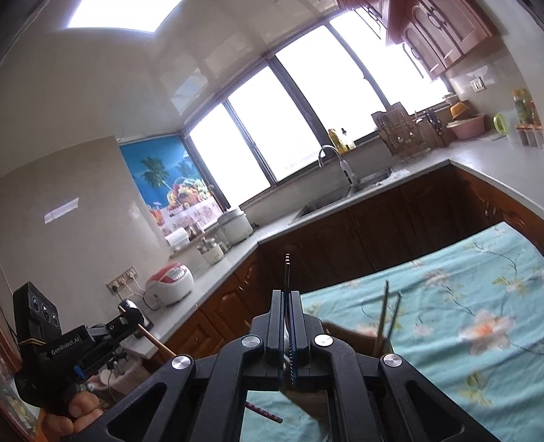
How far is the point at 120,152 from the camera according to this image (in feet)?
5.133

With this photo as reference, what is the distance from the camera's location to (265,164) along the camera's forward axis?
86.97 inches

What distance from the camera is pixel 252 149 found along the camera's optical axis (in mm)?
2200

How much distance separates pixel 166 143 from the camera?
7.173 ft

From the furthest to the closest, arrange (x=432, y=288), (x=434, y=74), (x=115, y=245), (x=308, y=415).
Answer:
1. (x=115, y=245)
2. (x=434, y=74)
3. (x=432, y=288)
4. (x=308, y=415)

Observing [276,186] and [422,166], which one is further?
[276,186]

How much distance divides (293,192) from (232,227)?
2.101 feet

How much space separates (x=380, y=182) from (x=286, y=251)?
0.792m

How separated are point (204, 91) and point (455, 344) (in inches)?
96.78

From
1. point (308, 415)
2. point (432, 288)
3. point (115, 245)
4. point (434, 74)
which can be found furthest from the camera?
point (115, 245)

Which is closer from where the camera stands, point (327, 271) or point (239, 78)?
point (327, 271)

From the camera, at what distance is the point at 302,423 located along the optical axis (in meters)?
0.260

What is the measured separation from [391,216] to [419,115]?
82.8cm

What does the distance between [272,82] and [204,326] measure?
2082 millimetres

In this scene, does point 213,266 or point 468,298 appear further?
point 213,266

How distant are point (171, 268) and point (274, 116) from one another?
1614 mm

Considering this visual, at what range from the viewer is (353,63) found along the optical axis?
1.517 meters

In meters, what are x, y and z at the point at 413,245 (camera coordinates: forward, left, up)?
(1.193, -0.872, -0.136)

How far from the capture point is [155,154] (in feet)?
6.611

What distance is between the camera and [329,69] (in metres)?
1.626

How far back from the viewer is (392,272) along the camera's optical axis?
0.516m

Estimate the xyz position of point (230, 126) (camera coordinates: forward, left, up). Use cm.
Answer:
(221.5, 44.7, 100.6)

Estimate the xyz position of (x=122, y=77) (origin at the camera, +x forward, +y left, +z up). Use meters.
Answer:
(1.014, 0.988, 0.966)
